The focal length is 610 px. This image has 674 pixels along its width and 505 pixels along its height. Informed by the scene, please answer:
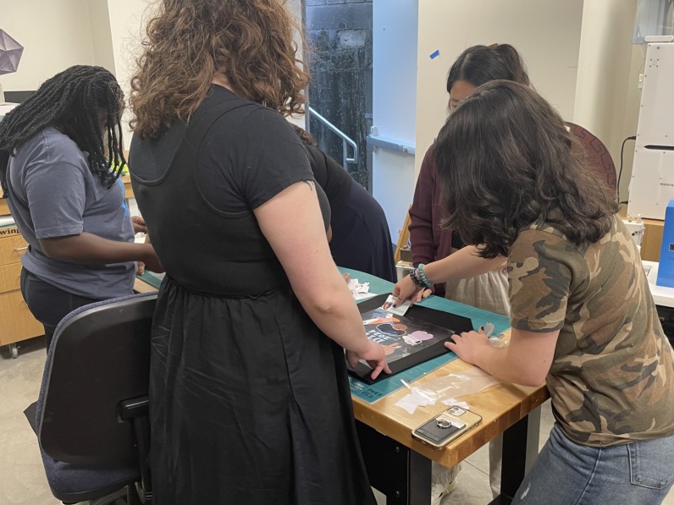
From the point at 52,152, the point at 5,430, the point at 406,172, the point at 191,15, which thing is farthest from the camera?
the point at 406,172

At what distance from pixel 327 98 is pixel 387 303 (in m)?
2.71

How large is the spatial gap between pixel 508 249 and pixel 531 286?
93mm

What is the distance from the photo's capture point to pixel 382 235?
192 cm

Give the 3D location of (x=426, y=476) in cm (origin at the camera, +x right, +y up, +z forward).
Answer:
(18, -45, 123)

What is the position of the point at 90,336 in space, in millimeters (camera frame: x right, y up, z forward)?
(-481, -163, 1215)

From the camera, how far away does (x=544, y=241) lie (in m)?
1.01

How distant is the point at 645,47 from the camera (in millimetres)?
3022

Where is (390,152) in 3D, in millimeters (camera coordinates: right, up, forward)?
(337, 625, 3823)

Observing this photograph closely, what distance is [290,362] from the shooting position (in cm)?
110

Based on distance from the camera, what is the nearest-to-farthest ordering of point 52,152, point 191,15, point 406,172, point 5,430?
point 191,15, point 52,152, point 5,430, point 406,172

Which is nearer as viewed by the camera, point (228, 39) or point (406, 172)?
point (228, 39)

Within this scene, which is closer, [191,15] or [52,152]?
[191,15]

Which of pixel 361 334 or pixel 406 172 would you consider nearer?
pixel 361 334

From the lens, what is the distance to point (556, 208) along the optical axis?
3.35 ft

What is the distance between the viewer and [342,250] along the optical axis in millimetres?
1934

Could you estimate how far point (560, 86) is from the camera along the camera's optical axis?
2740 mm

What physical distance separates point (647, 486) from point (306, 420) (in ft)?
2.06

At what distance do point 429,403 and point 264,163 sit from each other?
56 centimetres

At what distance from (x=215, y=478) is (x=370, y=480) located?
38 centimetres

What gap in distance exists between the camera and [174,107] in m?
1.04

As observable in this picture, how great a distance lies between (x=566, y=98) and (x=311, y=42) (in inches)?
71.5

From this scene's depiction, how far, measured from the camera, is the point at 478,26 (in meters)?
2.93
